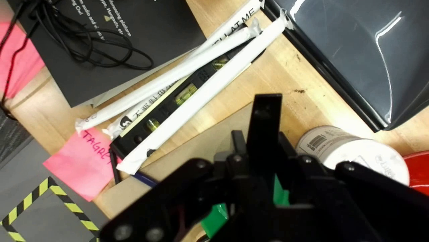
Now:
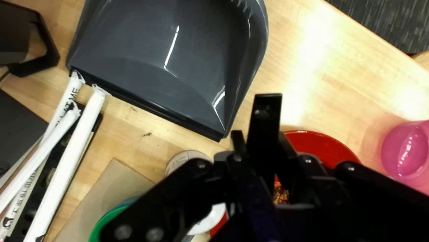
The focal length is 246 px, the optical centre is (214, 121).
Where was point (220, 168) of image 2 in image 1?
on the gripper
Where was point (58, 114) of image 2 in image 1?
[222, 31]
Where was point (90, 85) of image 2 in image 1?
[266, 12]
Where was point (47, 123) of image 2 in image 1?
[205, 37]
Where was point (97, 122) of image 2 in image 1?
[259, 54]
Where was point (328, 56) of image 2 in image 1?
out of view
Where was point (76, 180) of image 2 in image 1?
[205, 109]
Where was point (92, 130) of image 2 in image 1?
[251, 62]
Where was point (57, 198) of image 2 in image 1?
[188, 118]
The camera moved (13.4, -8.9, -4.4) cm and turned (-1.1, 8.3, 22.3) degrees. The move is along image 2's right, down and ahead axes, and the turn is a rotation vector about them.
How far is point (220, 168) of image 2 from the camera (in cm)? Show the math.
In image 1: it moves with the camera, so can't triangulate
Depth by eye ≈ 12.5 cm
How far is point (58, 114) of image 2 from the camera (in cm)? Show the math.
In image 1: (222, 31)
Lens distortion: small
Without the rotation = (222, 31) rotated by (1.1, -8.3, -22.3) degrees = (150, 35)
Disparity in x = 150 - 58 = 92 px
Pixels from centre = 150 - 214 = -64 px
Depth = (focal length × move right - pixels from centre × move ahead) / disparity = (246 × 13.4 - (-64) × (-4.4)) / 92 = (3296.4 - 281.6) / 92 = 3014.8 / 92 = 32.8 cm
